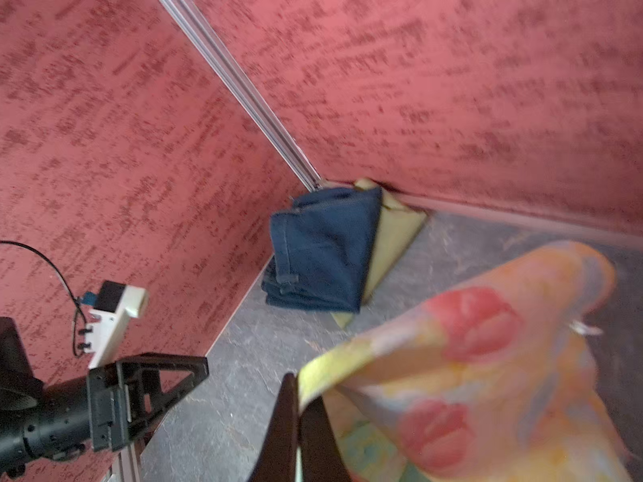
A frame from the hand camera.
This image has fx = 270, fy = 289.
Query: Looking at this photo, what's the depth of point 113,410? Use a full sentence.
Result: The scene depth at point 113,410 is 22.1 cm.
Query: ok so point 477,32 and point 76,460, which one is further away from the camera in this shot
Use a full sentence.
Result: Of point 477,32 and point 76,460, the one with the larger depth is point 76,460.
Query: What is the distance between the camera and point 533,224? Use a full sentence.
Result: The camera is separated from point 533,224 by 40.9 cm.
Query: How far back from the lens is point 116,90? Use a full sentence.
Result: Looking through the camera, point 116,90 is about 42.3 cm away.
